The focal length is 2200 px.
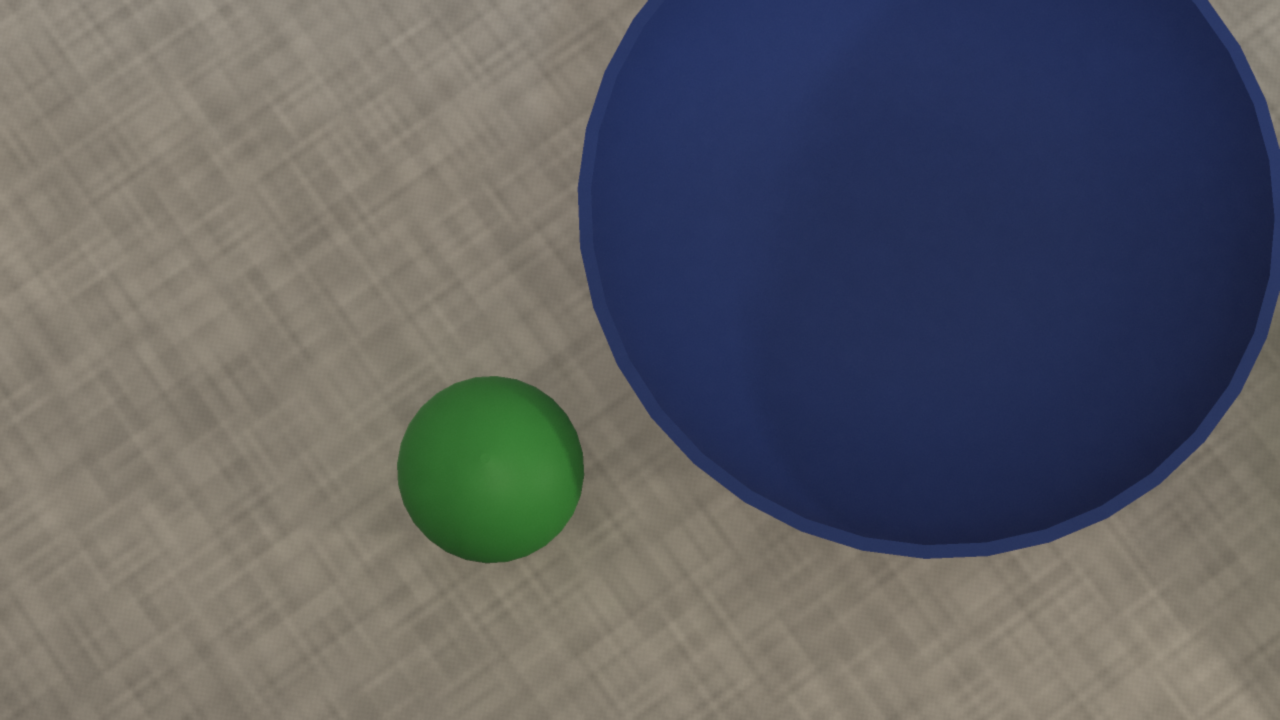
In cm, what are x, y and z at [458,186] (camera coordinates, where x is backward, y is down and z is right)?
(-53.7, -4.2, -4.4)

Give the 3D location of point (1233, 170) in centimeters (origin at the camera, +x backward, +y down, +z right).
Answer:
(-50.6, -4.4, 13.7)

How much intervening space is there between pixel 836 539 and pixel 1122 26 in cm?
14.3

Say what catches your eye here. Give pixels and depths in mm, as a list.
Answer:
- bowl [932, 254]: 531 mm

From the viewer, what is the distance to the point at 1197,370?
0.500 metres

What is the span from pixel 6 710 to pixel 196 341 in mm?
97

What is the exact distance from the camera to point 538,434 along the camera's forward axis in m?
0.488

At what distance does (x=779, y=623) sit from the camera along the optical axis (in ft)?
1.706

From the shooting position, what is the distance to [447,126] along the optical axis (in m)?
0.539

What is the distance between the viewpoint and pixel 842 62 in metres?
0.535

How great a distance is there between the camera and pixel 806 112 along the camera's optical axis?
0.536 m

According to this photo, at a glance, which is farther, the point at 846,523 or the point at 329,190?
the point at 329,190

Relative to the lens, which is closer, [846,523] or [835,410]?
[846,523]

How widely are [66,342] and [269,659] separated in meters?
0.091

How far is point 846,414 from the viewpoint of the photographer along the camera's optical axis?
52.2cm

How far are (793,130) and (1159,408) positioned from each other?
11.0 centimetres

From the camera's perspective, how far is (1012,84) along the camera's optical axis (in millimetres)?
535
